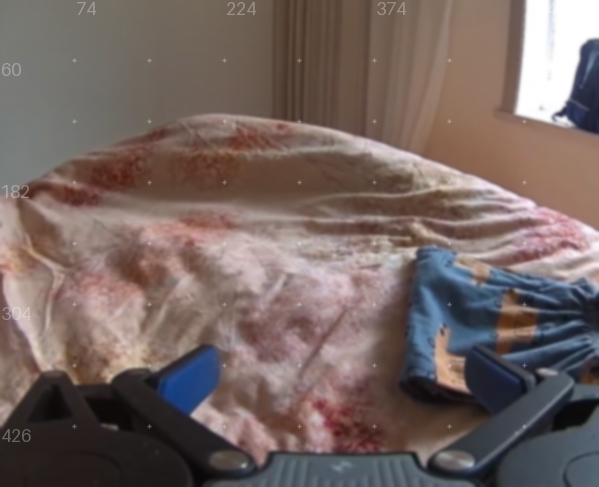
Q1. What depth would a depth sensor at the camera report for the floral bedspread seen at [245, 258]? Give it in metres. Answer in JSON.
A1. {"value_m": 0.44}

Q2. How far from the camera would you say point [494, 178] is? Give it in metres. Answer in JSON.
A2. {"value_m": 1.57}

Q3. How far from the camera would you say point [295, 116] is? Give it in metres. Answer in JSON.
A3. {"value_m": 2.14}

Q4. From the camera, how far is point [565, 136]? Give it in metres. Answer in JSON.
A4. {"value_m": 1.28}

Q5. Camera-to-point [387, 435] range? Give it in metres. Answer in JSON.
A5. {"value_m": 0.25}

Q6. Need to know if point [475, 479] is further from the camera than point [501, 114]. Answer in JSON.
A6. {"value": false}

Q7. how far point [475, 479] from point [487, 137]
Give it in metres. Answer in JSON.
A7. {"value_m": 1.77}

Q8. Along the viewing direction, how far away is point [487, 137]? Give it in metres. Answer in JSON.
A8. {"value_m": 1.54}

